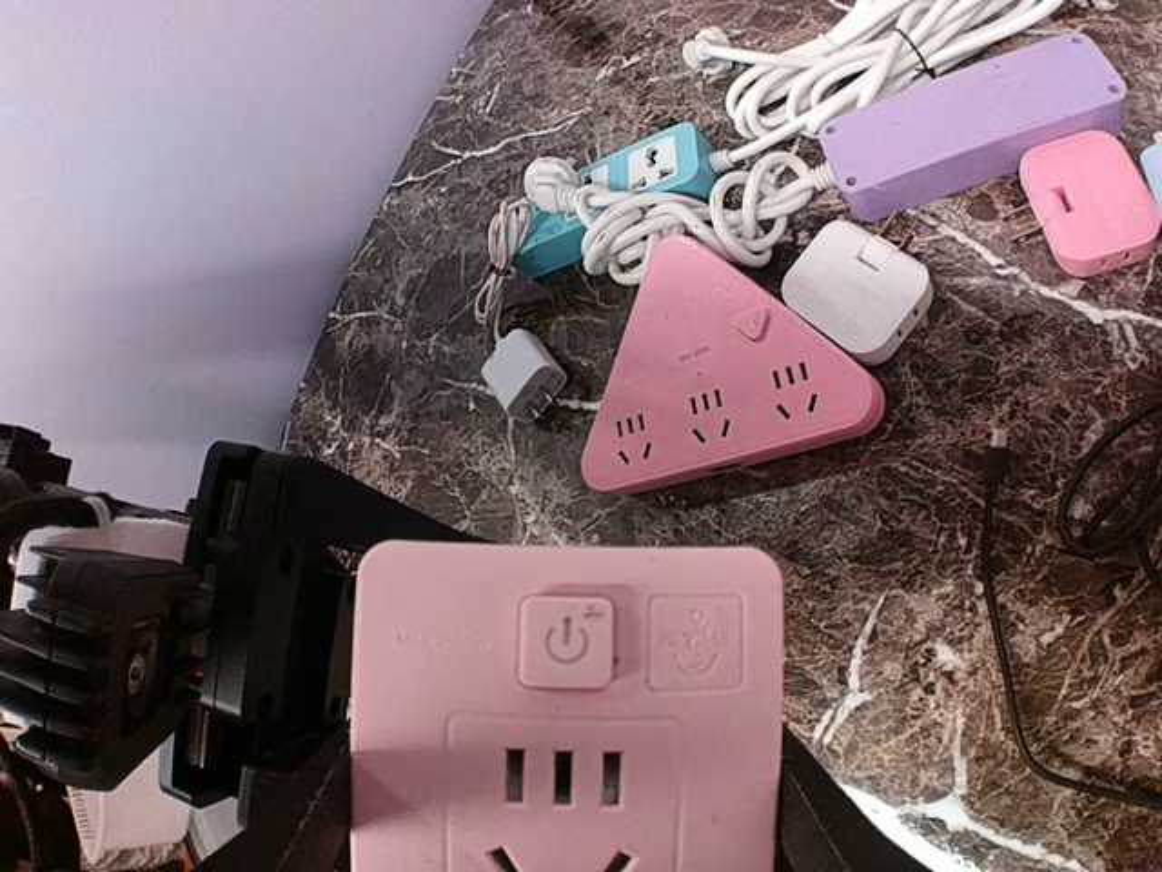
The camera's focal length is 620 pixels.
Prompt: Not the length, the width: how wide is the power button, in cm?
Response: 1.1

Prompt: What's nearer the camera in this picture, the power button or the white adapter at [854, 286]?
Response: power button

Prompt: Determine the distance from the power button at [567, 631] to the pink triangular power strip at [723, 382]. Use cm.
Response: 21.6

